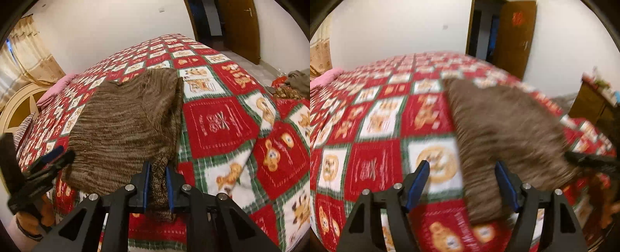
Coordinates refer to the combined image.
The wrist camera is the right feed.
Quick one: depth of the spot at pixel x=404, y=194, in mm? 65
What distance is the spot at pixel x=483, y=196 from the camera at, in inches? 3.7
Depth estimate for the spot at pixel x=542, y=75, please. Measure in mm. 1480
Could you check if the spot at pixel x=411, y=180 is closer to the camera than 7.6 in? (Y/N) Y
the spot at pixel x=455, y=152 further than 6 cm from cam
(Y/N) Y
